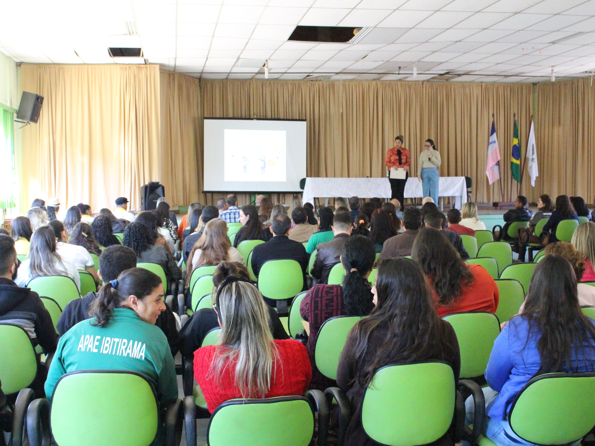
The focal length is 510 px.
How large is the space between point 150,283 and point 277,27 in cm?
674

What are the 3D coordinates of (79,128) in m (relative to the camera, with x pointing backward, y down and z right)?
(-10.28, -1.91, -4.38)

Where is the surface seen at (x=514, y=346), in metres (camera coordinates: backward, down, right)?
(-2.06, 0.49, 0.87)

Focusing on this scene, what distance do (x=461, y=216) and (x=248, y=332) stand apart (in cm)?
587

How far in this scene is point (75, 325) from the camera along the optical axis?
198 cm

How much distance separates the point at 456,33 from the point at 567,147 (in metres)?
6.87

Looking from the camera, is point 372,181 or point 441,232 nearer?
point 441,232

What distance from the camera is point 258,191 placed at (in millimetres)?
12658

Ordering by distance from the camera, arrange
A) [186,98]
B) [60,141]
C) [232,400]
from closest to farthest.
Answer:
[232,400], [60,141], [186,98]

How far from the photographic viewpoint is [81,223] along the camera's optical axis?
445 centimetres

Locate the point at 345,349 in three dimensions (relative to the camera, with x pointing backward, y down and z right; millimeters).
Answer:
(-1989, 489, 184)

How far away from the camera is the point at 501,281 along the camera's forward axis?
10.9ft

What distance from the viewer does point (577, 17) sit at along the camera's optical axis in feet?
25.0

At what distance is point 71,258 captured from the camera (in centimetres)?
397

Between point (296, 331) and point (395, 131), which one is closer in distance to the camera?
point (296, 331)

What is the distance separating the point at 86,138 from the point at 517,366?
32.8 feet

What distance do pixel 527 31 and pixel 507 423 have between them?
7.98 m

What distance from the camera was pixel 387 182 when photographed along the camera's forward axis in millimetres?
11138

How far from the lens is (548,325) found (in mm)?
2006

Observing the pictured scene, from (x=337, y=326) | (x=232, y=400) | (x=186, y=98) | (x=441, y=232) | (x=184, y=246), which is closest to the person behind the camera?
(x=232, y=400)

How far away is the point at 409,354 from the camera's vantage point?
75.2 inches

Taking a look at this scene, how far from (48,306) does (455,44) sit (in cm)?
841

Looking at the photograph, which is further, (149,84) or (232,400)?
(149,84)
